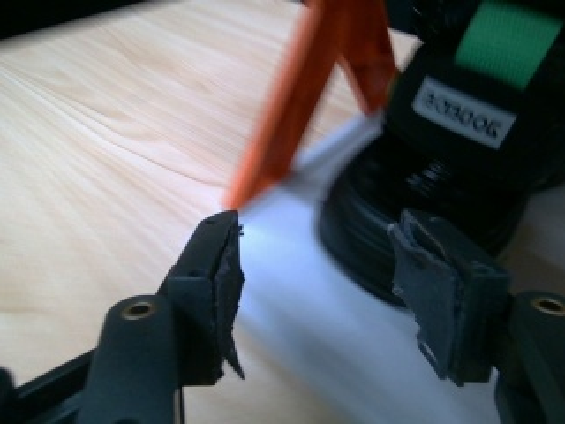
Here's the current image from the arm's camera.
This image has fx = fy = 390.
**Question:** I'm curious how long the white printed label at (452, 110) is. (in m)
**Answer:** 0.026 m

